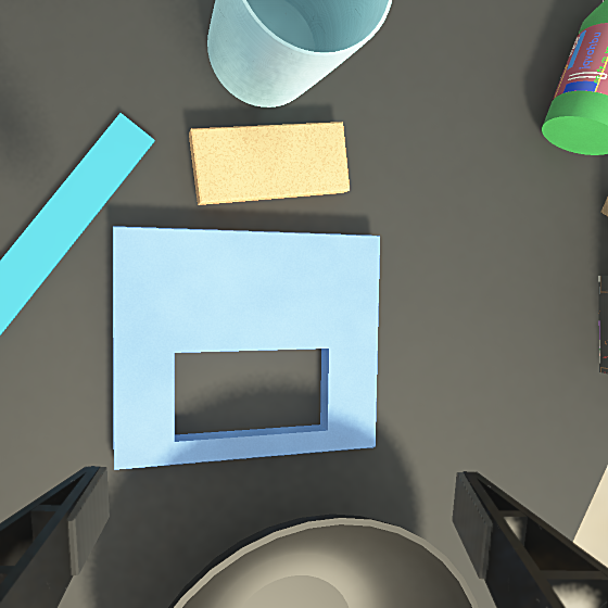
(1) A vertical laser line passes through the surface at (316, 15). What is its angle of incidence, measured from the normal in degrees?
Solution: Around 87 deg.
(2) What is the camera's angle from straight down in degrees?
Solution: Around 18 deg.
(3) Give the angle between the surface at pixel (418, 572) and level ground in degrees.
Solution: Around 54 deg.
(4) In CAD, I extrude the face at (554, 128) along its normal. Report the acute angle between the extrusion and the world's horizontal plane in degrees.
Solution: Around 0 deg.
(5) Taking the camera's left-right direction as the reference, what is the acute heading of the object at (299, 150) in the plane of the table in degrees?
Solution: Around 7 deg.
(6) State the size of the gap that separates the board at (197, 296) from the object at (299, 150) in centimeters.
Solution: Around 1.2 cm.
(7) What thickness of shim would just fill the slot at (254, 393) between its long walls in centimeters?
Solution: Around 4.3 cm.
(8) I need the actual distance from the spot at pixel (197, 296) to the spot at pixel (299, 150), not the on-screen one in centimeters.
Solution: Around 8.7 cm.
